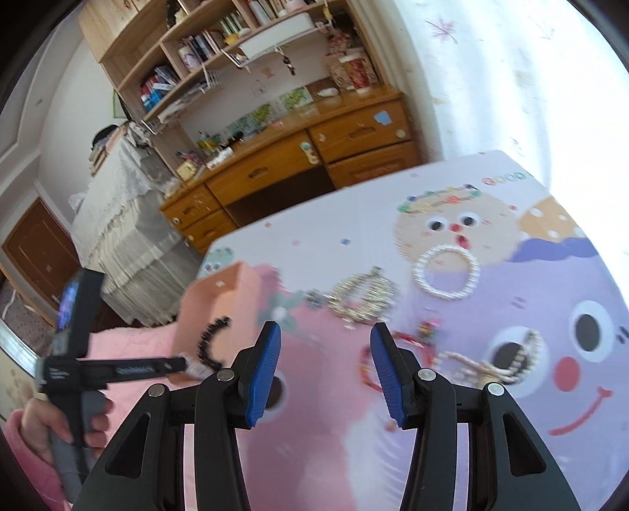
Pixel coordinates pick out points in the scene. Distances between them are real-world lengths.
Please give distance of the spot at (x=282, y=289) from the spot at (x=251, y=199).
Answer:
approx. 83.3 cm
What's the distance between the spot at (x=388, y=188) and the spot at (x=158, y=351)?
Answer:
approx. 74.7 cm
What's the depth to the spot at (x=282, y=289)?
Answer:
approx. 32.8 cm
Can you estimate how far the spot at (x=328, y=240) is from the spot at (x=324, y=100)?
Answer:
approx. 99.3 cm
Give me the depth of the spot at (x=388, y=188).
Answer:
approx. 38.1 cm
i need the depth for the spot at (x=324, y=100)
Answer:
approx. 97.7 cm
